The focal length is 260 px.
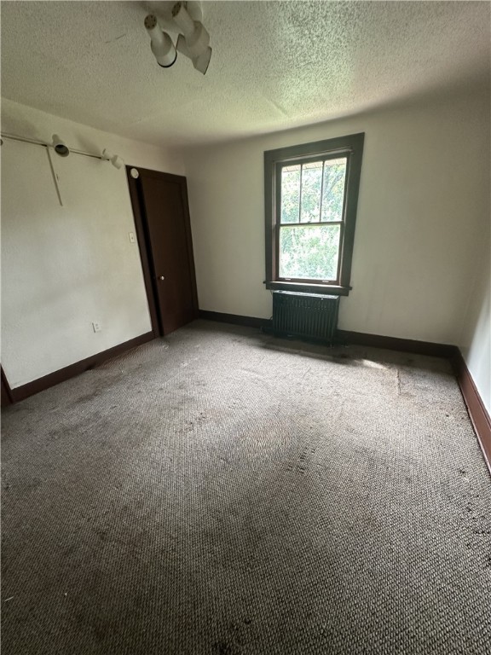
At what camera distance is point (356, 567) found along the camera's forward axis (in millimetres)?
1152

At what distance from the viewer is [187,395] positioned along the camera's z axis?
94.8 inches

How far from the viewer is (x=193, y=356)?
3137 mm

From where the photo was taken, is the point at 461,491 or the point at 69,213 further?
the point at 69,213

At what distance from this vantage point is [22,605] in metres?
1.07

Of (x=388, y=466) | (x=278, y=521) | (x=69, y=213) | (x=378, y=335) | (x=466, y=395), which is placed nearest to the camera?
(x=278, y=521)

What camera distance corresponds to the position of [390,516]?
1.35m

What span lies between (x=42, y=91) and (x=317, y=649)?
143 inches

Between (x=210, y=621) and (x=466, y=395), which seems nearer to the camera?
(x=210, y=621)

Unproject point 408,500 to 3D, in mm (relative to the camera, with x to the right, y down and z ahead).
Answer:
(896, 947, 1427)

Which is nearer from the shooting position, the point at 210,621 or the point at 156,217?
the point at 210,621

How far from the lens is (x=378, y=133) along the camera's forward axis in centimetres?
263

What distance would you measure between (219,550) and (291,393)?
1.36m

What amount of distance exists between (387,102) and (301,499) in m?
3.30

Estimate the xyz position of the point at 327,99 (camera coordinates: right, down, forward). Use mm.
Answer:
(722, -2000, 2281)

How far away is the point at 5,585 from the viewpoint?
113cm

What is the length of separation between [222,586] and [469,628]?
940 mm

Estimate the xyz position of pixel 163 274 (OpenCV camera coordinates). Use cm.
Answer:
(-116, -75, 368)

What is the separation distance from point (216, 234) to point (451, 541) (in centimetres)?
380

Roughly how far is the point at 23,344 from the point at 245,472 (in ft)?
7.61

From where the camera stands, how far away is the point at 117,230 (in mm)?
3059

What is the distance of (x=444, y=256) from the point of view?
2.66 metres

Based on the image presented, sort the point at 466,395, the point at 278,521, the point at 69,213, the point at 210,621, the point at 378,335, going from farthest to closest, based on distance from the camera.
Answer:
1. the point at 378,335
2. the point at 69,213
3. the point at 466,395
4. the point at 278,521
5. the point at 210,621
